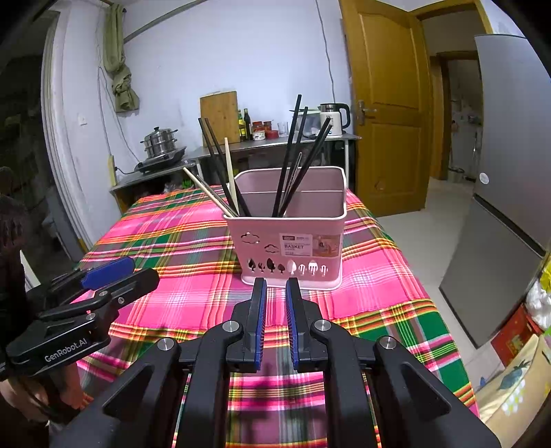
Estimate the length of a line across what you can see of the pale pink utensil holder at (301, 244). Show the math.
Actual size ≈ 13.6 cm
Edge pixels: (227, 222), (343, 229)
Size in pixels = √((343 - 227)² + (229 - 222)²) = 116 px
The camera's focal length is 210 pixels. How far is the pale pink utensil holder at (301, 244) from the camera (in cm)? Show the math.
Distance from the camera = focal length · actual size / size in pixels = 210 · 13.6 / 116 = 24.6 cm
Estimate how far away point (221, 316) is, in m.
0.251
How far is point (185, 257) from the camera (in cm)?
37.6
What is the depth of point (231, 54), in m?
1.246
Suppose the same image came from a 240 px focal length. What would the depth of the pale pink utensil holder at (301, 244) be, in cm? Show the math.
Distance from the camera = focal length · actual size / size in pixels = 240 · 13.6 / 116 = 28.1 cm
